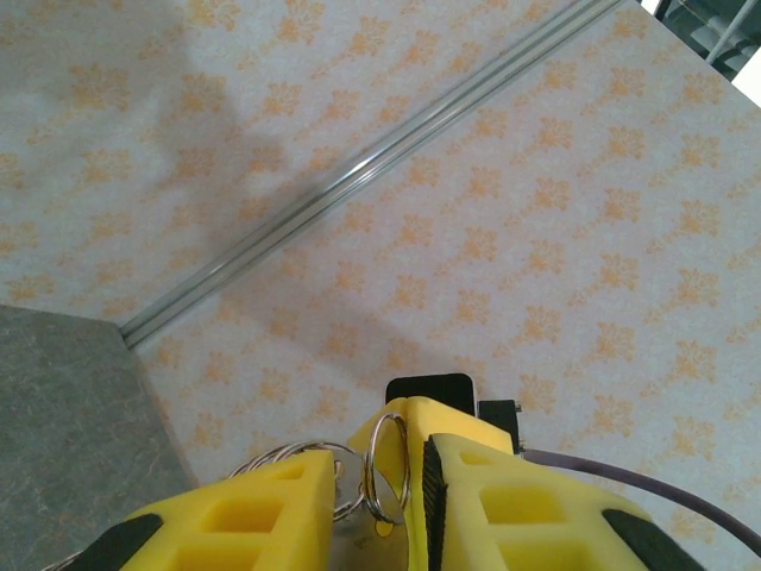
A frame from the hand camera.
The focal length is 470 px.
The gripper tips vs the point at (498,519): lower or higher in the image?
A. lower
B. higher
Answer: B. higher
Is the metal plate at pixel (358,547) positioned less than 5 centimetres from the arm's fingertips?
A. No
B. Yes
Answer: B. Yes
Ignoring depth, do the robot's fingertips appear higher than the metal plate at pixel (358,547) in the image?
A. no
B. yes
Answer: B. yes
